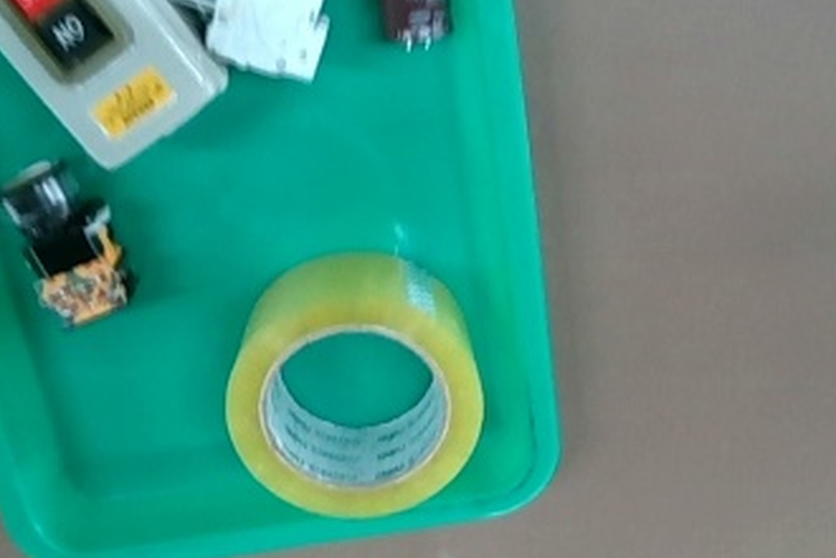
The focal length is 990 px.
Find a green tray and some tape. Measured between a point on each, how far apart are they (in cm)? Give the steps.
Green tray: at (399, 155), depth ≈ 43.3 cm
Tape: at (333, 467), depth ≈ 44.7 cm
Gap across the image ≈ 14.4 cm
Depth gap = 44.7 - 43.3 = 1.4 cm
Distance = sqrt(gap across the image^2 + depth gap^2) = sqrt(14.4^2 + 1.4^2) = 14.5 cm
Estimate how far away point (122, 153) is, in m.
0.377
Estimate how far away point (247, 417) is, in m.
0.421
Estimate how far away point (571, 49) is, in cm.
42.1
